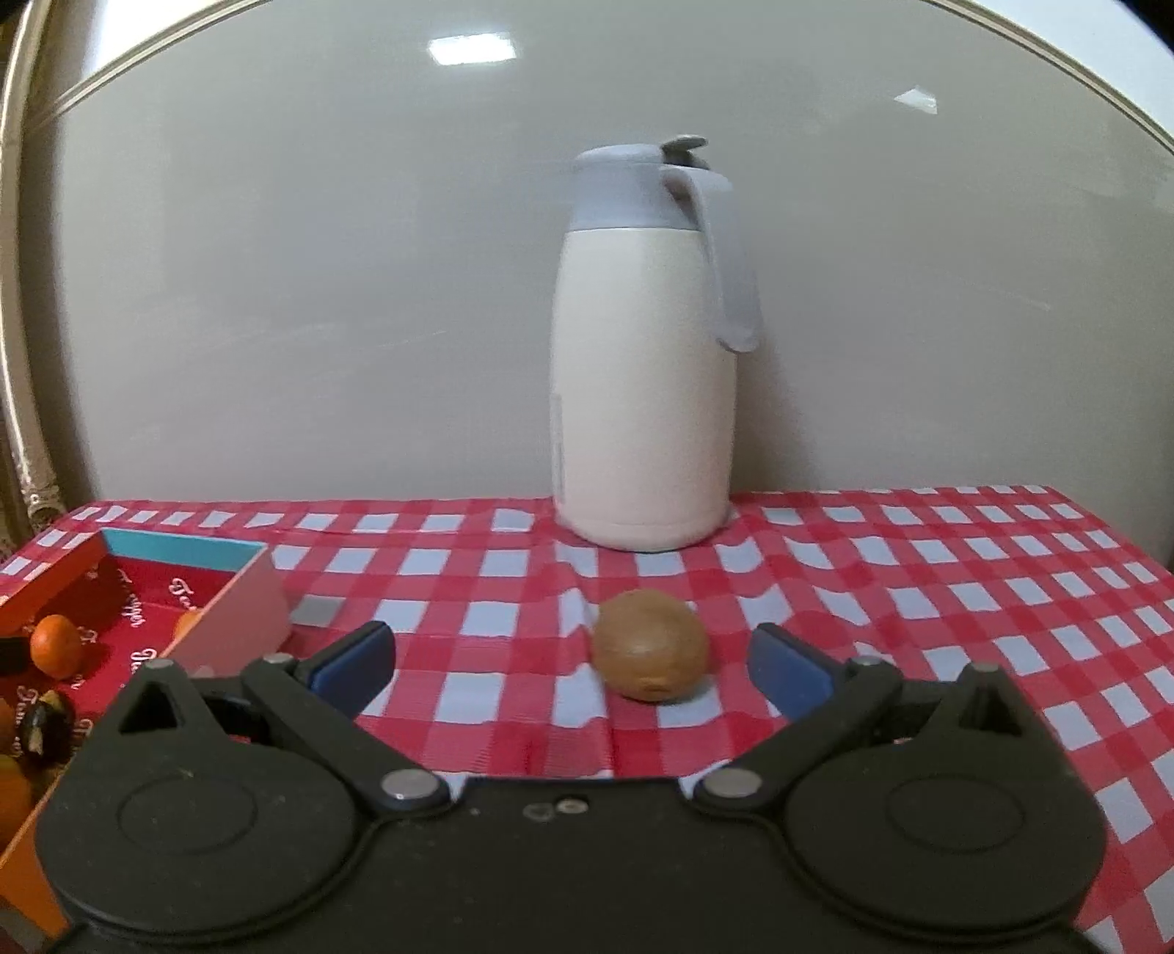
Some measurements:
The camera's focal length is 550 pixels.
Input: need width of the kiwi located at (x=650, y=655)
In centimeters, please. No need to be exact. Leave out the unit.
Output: 5
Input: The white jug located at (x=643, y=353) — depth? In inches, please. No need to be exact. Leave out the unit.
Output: 12
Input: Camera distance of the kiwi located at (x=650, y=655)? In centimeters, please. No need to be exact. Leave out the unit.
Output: 22
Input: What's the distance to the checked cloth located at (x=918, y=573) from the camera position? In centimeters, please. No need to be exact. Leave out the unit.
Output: 31
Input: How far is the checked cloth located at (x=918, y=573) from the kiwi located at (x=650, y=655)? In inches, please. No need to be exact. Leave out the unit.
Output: 9
